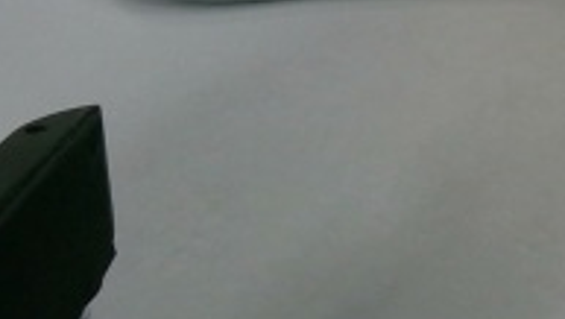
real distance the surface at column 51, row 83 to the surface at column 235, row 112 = 6.1 cm
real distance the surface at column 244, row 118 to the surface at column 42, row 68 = 7.0 cm
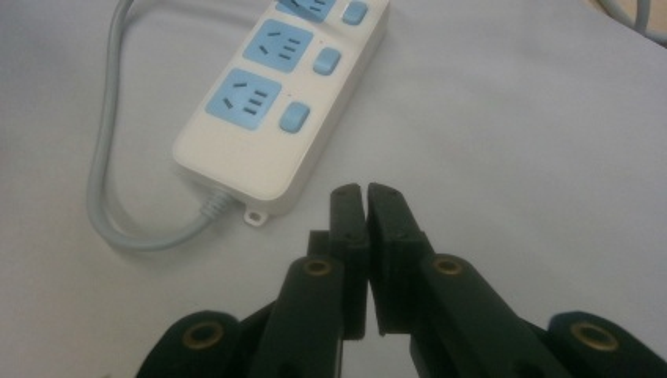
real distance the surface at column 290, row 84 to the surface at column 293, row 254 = 9.8 cm
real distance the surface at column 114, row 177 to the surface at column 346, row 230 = 19.3 cm
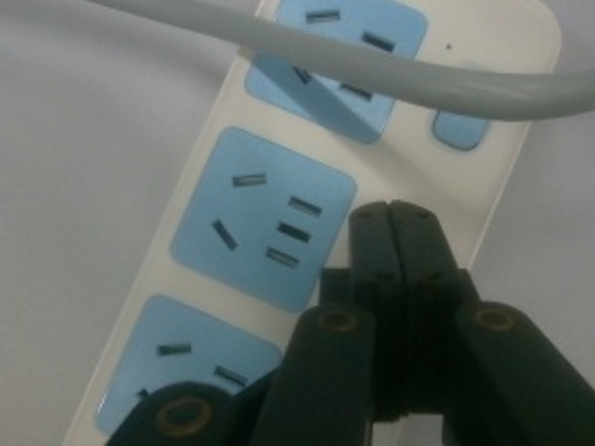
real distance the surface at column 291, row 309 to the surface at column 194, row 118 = 6.6 cm
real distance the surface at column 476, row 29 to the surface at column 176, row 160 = 8.9 cm
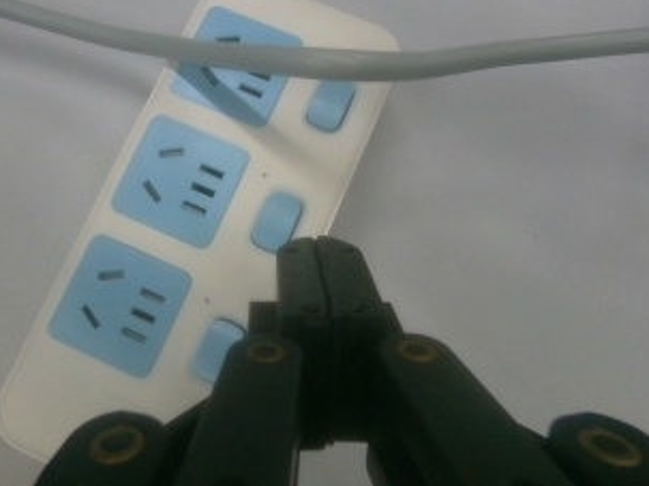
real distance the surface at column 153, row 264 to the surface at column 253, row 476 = 10.0 cm
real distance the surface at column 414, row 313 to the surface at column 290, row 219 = 6.2 cm
